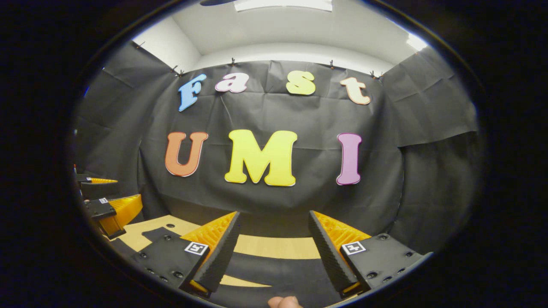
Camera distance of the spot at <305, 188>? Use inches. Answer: Looks like 34.3 inches.
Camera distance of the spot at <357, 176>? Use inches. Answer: Looks like 34.0 inches.
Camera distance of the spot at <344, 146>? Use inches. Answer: Looks like 34.8 inches.
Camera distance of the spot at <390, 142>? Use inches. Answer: Looks like 33.4 inches.
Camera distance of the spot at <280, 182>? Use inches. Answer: Looks like 34.6 inches.
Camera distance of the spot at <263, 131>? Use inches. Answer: Looks like 36.0 inches.
